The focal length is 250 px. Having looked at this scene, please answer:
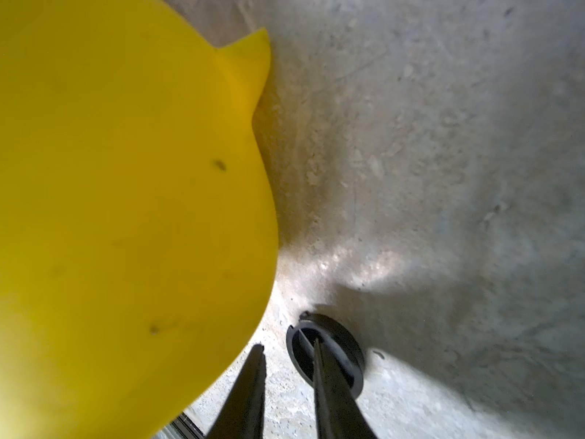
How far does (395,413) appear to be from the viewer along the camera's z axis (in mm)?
102

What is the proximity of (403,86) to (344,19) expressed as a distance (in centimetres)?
2.5

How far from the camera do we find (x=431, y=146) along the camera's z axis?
0.068 meters

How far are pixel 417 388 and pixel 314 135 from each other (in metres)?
0.093

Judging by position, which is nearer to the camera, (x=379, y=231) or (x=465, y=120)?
(x=465, y=120)

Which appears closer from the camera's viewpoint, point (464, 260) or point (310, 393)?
point (464, 260)

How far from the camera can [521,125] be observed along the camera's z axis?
58mm

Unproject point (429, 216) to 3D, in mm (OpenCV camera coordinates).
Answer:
(40, -1, 74)

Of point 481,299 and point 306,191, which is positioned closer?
point 481,299

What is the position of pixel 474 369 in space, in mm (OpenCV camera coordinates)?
(56, 44, 80)

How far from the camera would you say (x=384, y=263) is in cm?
8.6

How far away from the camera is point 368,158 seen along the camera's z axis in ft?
0.259

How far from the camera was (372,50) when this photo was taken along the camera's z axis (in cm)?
6.9

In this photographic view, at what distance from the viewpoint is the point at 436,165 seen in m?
0.069

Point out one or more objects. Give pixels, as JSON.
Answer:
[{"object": "loose black plug", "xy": [340, 353]}]

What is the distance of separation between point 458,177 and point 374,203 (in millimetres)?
23

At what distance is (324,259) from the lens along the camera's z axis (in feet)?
0.326

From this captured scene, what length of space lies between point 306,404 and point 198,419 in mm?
193
